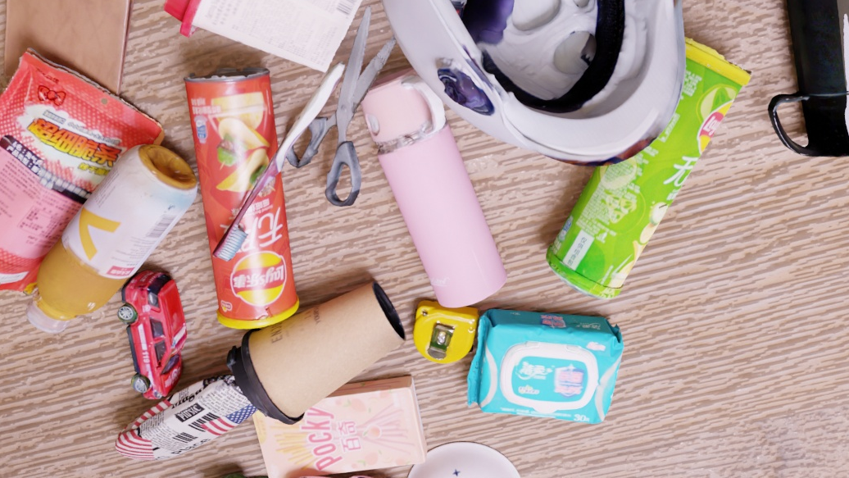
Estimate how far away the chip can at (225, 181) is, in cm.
64.0
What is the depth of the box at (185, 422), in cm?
70.7
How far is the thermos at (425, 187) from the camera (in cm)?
62.4
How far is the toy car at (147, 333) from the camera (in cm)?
69.0
